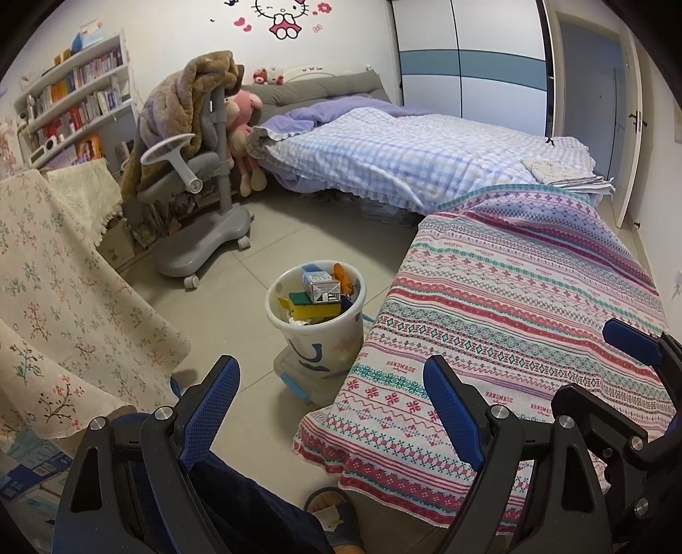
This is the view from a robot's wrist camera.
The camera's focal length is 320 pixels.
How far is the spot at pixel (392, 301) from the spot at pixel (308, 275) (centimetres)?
16

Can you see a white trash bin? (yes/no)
yes

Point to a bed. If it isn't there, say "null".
(405, 158)

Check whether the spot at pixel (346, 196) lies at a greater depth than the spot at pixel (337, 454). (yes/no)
yes

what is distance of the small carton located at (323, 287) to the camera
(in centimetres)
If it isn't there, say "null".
44

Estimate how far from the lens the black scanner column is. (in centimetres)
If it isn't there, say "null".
null

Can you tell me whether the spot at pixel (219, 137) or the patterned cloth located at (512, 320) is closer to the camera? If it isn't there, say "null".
patterned cloth located at (512, 320)

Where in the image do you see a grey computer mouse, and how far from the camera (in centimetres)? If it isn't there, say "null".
null

